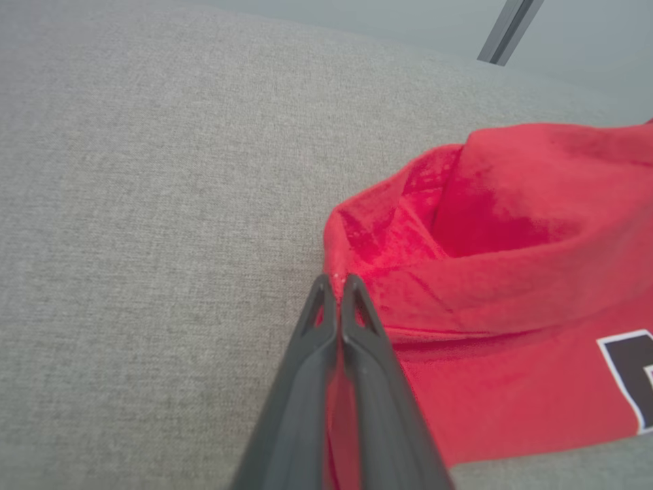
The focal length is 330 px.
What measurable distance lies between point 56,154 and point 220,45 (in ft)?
0.481

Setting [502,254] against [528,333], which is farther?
[528,333]

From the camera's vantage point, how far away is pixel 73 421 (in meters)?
0.106

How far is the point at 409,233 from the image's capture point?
0.516 ft

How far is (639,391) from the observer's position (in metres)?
0.137

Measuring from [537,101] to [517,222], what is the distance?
0.239 meters

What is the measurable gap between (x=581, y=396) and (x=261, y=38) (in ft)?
1.035

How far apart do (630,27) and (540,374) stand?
77.2 cm

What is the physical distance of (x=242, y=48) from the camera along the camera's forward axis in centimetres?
25.6

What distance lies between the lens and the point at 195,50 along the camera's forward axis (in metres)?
0.243

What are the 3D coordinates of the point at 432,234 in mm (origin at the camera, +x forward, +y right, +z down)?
(161, 52, -5)

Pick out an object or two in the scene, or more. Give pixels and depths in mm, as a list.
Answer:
- shirt (522, 237): 125 mm

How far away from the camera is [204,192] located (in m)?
0.163

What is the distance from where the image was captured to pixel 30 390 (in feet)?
0.355

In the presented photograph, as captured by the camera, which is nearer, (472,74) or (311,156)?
(311,156)

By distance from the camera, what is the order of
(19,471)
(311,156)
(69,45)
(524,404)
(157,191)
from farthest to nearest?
1. (69,45)
2. (311,156)
3. (157,191)
4. (524,404)
5. (19,471)

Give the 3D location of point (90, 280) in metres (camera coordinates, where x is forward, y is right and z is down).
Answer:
(0.131, -0.090, 0.014)

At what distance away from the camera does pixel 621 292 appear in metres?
0.152
